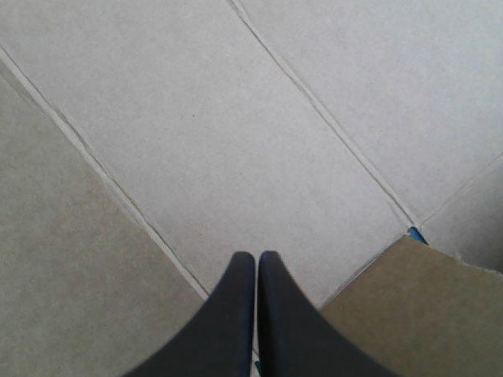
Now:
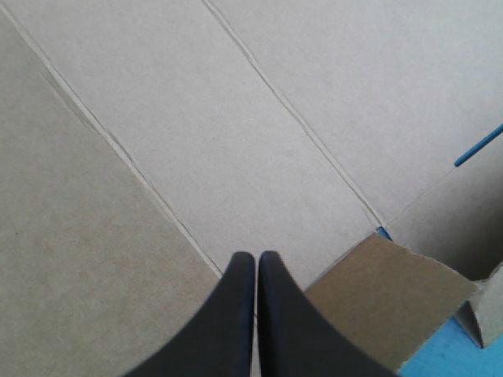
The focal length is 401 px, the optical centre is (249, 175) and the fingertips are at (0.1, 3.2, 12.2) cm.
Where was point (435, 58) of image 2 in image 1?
[479, 9]
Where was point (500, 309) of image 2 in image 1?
out of view
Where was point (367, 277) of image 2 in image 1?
[402, 296]
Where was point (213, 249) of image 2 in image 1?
[195, 260]
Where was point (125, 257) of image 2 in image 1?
[80, 273]
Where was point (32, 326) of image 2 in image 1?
out of view
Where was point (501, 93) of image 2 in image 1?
out of view
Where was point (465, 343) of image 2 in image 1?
out of view
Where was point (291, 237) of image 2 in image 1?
[297, 243]
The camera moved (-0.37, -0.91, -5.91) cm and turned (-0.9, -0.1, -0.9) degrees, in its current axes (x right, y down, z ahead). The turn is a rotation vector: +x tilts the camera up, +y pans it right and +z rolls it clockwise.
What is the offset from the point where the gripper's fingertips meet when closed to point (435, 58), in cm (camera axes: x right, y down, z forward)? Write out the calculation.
Match in image 1: (479, 9)
Lens distortion: small
Without the rotation = (479, 9) rotated by (0.9, 0.1, 0.9) degrees = (484, 5)
Parallax in y = 5 − 58 = -53 px
Pixels from centre = 5 − 175 = -170 px
Depth = (focal length × move down − pixels from centre × move ahead) / parallax = (401 × (-0.91) − (-170) × (-5.91)) / (-53) = (-364.91 − 1004.7) / (-53) = -1369.61 / (-53) = 25.8 cm
Right of the camera ≈ 11.8 cm
Down from the camera ≈ -7.4 cm
From the fingertips = (right, down, depth) − fingertips = (11.8, -7.4, 25.8) − (0.1, 3.2, 12.2) = (11.7, -10.6, 13.6) cm
Is that point where the fingertips would close? no
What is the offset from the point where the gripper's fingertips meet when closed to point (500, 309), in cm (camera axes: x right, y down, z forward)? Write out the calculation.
Match in image 1: out of view, so can't triangulate
Depth ≈ 22.3 cm
Right of the camera ≈ 13.8 cm
Down from the camera ≈ 7.4 cm
From the fingertips = (right, down, depth) − fingertips = (13.8, 7.4, 22.3) − (0.1, 3.2, 12.2) = (13.7, 4.2, 10.1) cm
Is that point where the fingertips would close? no
